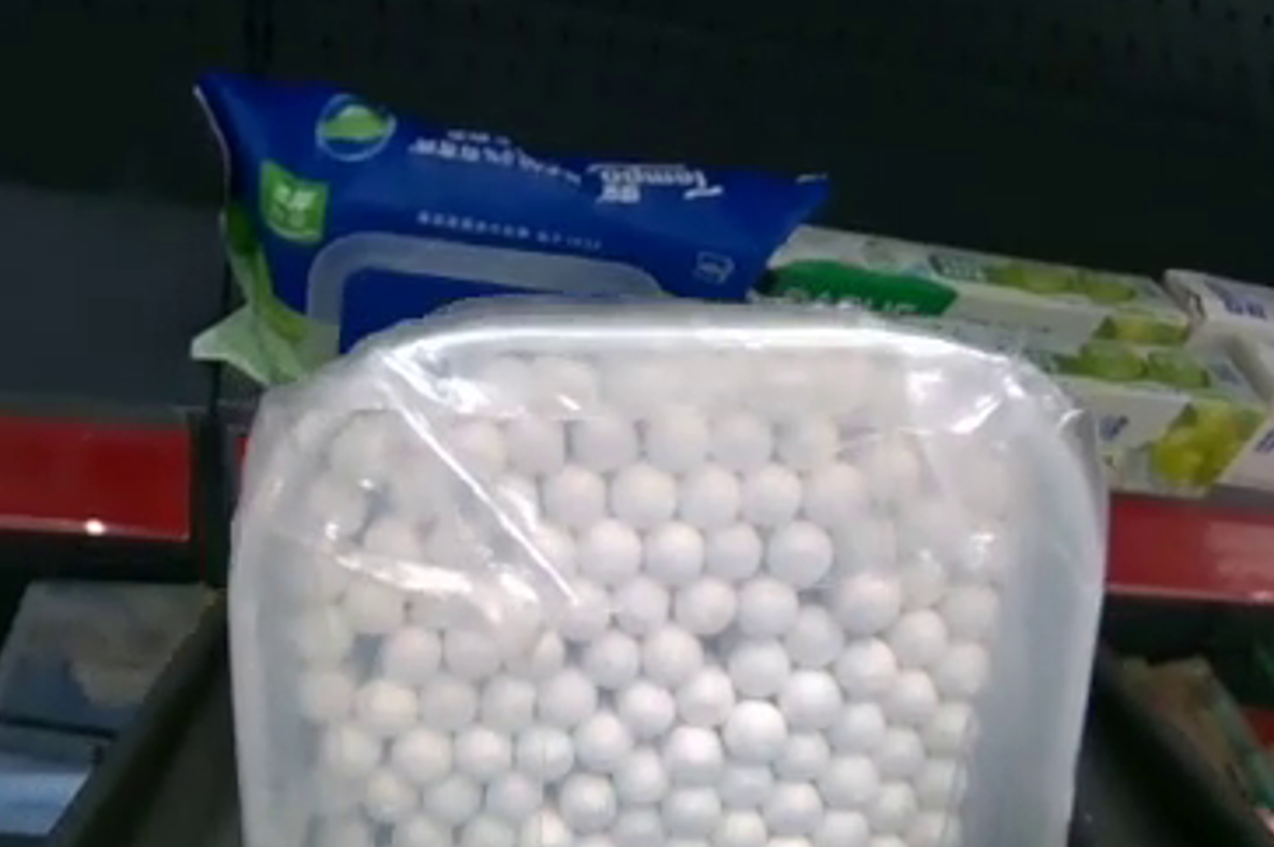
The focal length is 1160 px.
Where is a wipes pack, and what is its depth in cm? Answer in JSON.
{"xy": [400, 218], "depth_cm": 35.7}
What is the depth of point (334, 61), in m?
0.616
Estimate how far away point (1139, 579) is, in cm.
50.2
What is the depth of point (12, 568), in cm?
84.0
